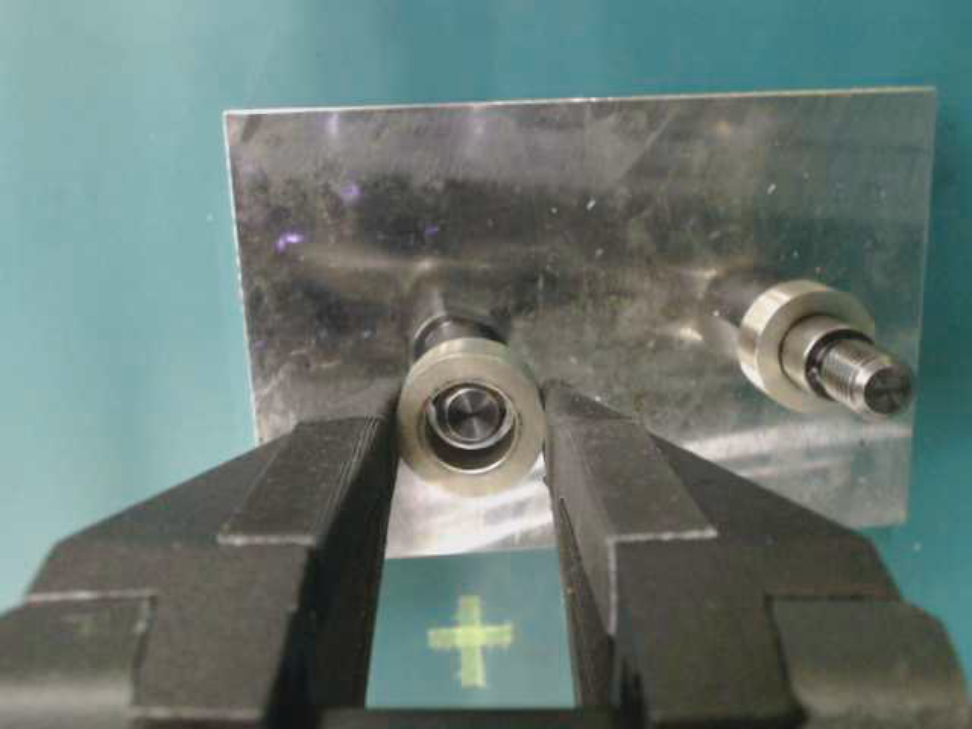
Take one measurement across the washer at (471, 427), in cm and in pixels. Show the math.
Actual span ≈ 2.5 cm
Edge pixels: (471, 337), (471, 495)
Span in the image = 495 − 337 = 158 px
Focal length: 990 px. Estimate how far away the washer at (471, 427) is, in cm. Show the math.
Depth = focal length × actual span / span in the image = 990 × 2.5 / 158 = 15.7 cm
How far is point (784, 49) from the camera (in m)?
0.226
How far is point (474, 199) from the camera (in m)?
0.206
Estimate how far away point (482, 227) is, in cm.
20.7
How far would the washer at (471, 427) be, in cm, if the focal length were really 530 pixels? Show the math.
Depth = focal length × actual span / span in the image = 530 × 2.5 / 158 = 8.4 cm
